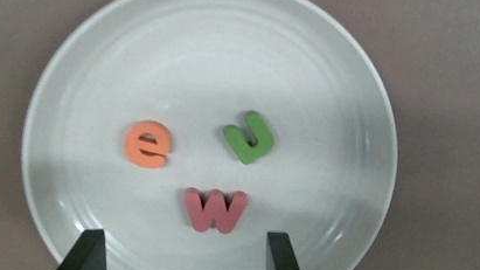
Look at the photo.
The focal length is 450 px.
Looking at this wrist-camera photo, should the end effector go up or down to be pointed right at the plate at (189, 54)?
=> up
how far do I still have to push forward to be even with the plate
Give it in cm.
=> 9.3 centimeters
